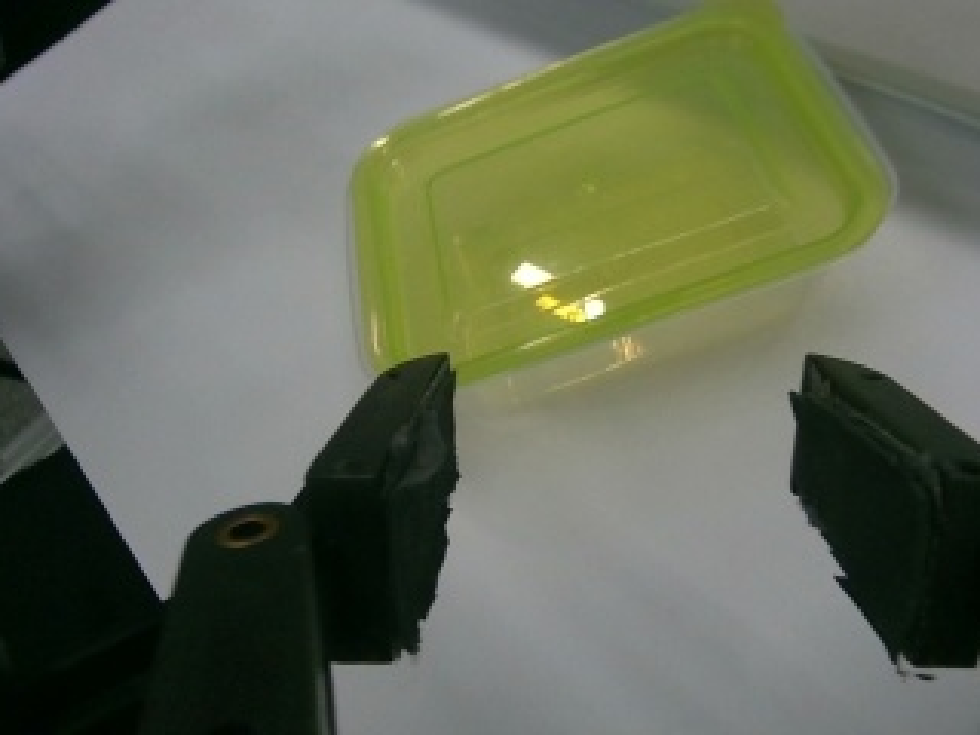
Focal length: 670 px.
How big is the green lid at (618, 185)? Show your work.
Actual size: about 15.7 cm
Endpoints: (358, 275), (847, 107)
Size in pixels = sqrt((847 - 358)^2 + (275 - 107)^2) = 517 px
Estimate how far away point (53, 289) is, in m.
0.316
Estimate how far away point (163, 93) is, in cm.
37.0
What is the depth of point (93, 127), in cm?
37.0
